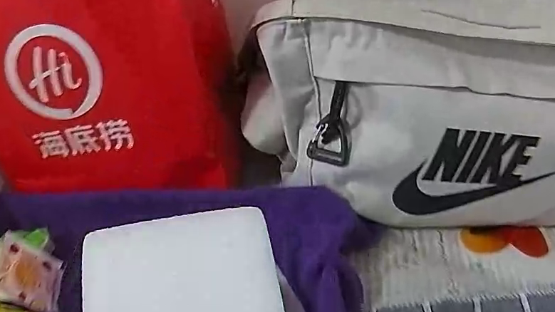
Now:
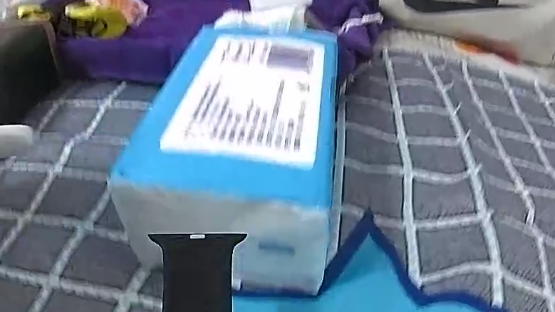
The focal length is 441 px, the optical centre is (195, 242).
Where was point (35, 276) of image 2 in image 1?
out of view
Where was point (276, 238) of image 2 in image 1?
out of view
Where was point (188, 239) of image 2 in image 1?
out of view
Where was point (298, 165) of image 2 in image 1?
out of view
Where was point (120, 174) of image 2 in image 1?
out of view
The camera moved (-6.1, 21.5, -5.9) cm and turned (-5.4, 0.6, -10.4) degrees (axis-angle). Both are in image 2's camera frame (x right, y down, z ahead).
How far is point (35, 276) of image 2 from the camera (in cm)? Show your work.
Same point in image 1: out of view, so can't triangulate
Estimated depth ≈ 20.9 cm
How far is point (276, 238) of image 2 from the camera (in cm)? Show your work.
Same point in image 1: out of view, so can't triangulate
Estimated depth ≈ 16.9 cm
